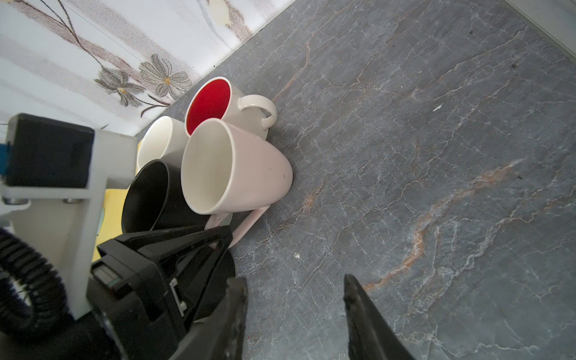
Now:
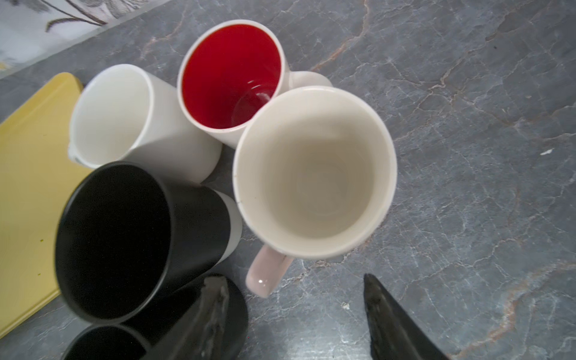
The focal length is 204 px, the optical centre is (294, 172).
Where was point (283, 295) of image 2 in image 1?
[257, 254]
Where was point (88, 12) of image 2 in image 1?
[160, 100]
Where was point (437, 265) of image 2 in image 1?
[360, 213]
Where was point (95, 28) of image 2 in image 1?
[164, 108]
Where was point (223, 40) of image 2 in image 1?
[208, 92]
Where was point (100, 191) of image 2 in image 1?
[145, 181]
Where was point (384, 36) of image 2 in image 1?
[319, 62]
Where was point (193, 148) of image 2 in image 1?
hidden
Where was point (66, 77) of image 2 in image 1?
hidden
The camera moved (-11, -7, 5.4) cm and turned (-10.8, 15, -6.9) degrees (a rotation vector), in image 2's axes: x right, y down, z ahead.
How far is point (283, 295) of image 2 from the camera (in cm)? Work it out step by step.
In image 1: (257, 254)
Lens distortion: small, but non-square pixels can throw off triangulation
Estimated depth: about 19.1 cm
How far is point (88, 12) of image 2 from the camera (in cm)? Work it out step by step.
In image 1: (160, 100)
Lens distortion: small, but non-square pixels can throw off triangulation
Estimated depth: about 32.8 cm
